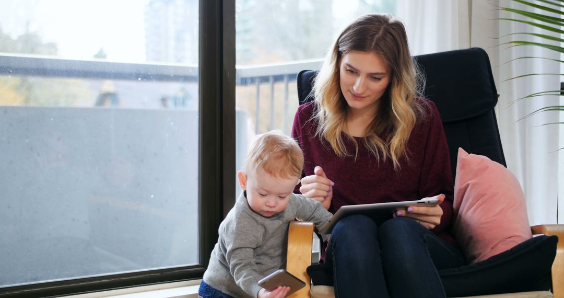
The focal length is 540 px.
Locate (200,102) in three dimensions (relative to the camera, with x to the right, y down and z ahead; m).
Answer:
(-0.33, -0.19, 2.18)

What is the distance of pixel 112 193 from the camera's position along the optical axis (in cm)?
205

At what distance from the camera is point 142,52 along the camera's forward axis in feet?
6.89

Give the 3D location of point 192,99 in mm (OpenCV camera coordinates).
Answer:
(-362, -200, 2199)

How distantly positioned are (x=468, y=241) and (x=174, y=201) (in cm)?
119

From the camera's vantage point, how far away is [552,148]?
2.34m

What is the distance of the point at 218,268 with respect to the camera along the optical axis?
4.69 ft

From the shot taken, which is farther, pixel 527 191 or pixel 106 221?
pixel 527 191

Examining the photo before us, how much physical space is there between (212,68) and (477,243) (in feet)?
4.04

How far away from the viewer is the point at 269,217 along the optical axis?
1.42m

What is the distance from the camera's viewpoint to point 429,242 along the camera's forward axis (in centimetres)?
132

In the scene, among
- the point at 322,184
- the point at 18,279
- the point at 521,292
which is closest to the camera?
the point at 521,292

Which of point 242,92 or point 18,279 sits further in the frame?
point 242,92

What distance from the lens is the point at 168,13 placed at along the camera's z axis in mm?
2148

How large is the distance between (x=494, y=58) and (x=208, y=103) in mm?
1341

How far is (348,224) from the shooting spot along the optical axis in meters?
1.34

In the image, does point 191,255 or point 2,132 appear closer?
point 2,132

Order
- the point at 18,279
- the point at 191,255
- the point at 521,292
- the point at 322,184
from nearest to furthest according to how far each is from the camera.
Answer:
the point at 521,292, the point at 322,184, the point at 18,279, the point at 191,255

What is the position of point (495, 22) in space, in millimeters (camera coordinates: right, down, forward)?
(980, -580, 2490)

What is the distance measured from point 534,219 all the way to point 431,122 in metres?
1.05

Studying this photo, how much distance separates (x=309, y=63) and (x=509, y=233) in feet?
4.51

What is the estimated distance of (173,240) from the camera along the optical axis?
2.21m

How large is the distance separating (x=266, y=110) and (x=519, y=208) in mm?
1309
